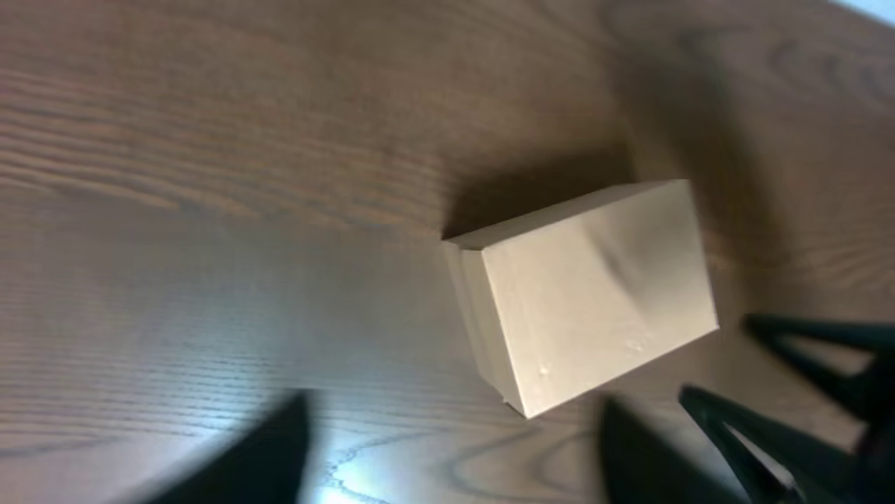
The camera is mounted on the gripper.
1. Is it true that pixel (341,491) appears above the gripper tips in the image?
No
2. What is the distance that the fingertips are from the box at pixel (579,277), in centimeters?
Approximately 26.9 centimeters
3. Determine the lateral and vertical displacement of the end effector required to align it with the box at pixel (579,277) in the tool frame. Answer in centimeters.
9.8 centimeters to the right, 9.7 centimeters down
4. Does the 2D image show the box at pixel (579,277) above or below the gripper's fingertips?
Above
